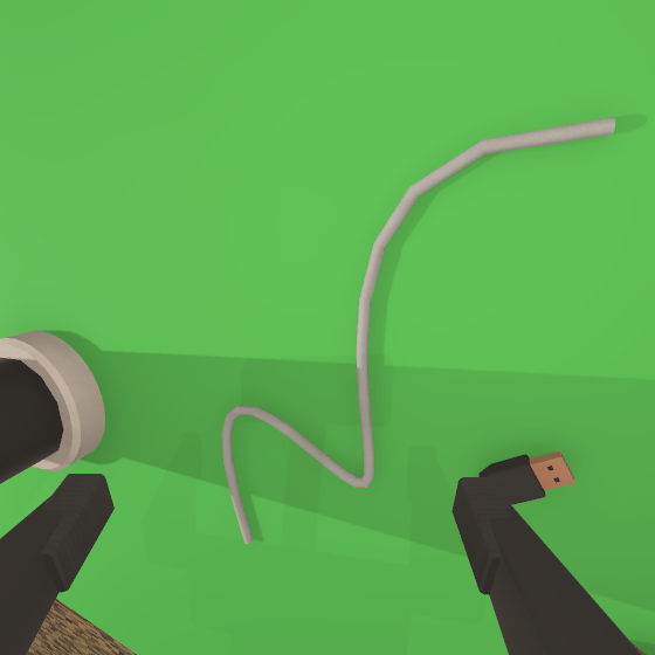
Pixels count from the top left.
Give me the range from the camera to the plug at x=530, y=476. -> 0.155 metres
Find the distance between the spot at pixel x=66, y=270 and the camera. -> 0.232 metres
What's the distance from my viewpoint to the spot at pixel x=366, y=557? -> 0.207 metres
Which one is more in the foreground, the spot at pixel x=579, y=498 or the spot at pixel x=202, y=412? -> the spot at pixel x=579, y=498
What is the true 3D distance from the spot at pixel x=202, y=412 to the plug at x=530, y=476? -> 0.163 metres
